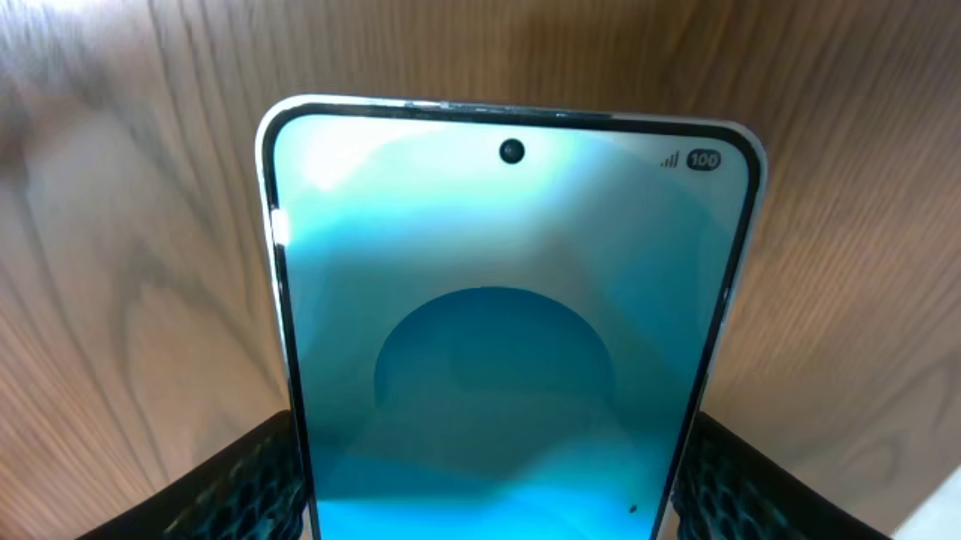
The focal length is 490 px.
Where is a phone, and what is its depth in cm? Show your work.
Position in the image: (508, 240)
Opposite edges: (280, 318), (723, 318)
Size in pixels = 723 - 280 = 443 px
Physical size ≈ 7.3 cm
Depth = focal length × physical size / size in pixels = 490 × 7.3 / 443 = 8.1 cm
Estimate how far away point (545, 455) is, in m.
0.088
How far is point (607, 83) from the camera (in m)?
0.185
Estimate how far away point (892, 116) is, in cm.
21.1
